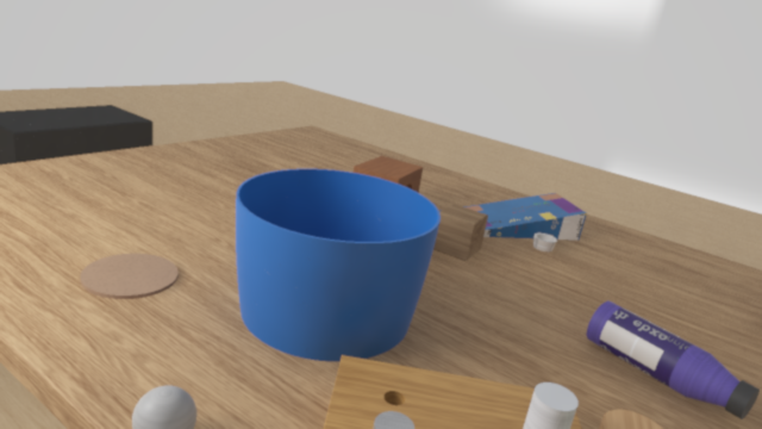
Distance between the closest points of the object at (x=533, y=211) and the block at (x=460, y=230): 1.0 centimeters
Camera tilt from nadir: 69 deg
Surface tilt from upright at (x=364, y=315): 6 deg
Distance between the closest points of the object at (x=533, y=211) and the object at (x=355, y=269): 20.0 centimeters
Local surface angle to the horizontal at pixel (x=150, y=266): 0 deg
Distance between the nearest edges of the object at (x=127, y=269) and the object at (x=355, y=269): 7.1 centimeters
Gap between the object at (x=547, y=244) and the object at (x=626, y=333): 20.5 centimeters
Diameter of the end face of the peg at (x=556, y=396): 2.8 centimeters
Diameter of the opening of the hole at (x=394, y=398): 1.6 centimeters
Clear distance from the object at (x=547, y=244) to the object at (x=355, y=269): 27.5 centimeters
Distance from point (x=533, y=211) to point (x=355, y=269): 48.4 centimeters
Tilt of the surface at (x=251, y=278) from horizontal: 85 deg
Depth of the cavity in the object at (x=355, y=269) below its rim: 10.9 centimeters
